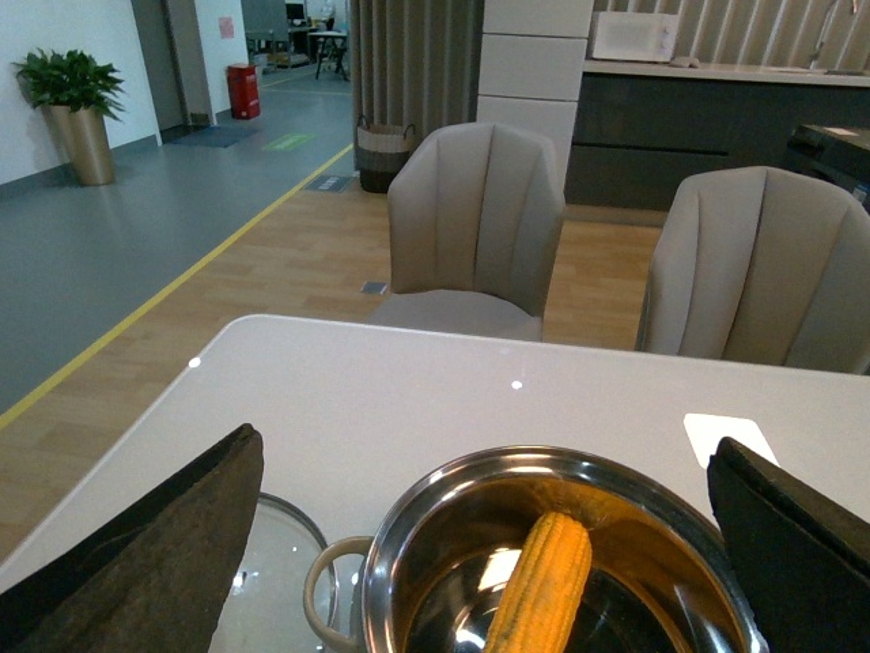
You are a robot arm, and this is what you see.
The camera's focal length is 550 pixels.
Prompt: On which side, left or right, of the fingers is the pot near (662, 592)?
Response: right

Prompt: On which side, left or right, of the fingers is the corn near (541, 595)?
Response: right

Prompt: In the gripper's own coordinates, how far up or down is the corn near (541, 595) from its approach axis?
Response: down 9.5 inches

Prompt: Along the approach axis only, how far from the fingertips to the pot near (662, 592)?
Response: about 6.2 inches

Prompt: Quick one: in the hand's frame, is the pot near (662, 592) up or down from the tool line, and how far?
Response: down 10.8 inches

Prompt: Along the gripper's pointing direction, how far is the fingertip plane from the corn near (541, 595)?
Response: about 5.3 inches

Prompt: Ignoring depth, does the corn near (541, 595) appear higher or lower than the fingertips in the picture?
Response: lower

